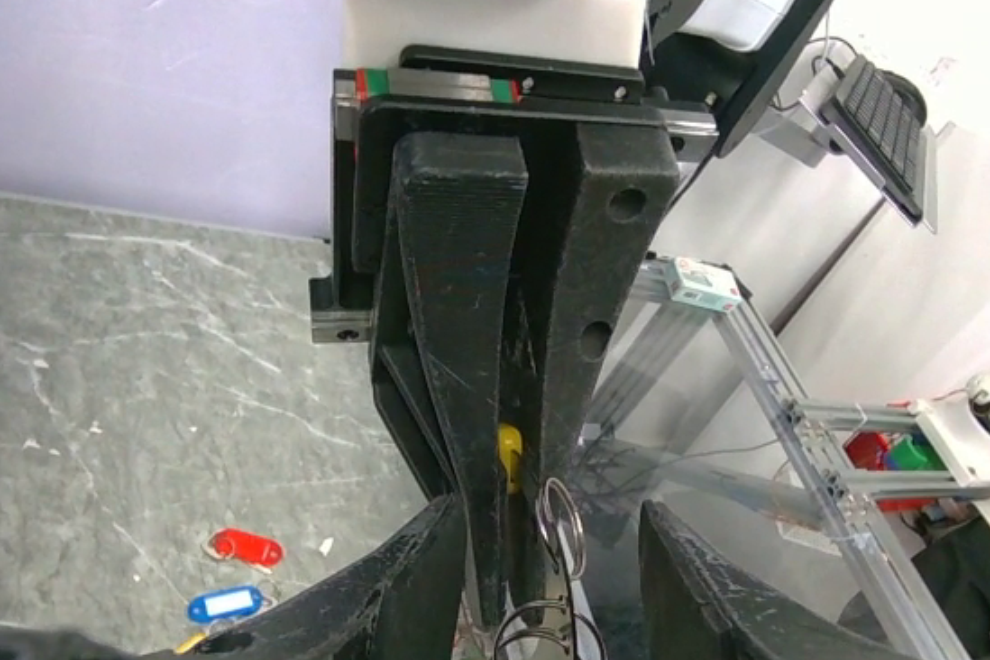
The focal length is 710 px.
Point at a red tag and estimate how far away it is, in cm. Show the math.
Pixel: (231, 543)
Edge pixels: (210, 540), (282, 554)
Size in pixels = √((282 - 210)² + (554 - 540)²) = 73 px
True size ≈ 5.3 cm
Depth = focal length · true size / size in pixels = 710 · 5.3 / 73 = 51.5 cm
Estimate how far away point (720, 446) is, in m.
1.151
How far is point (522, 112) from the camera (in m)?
0.128
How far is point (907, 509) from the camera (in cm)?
101.0
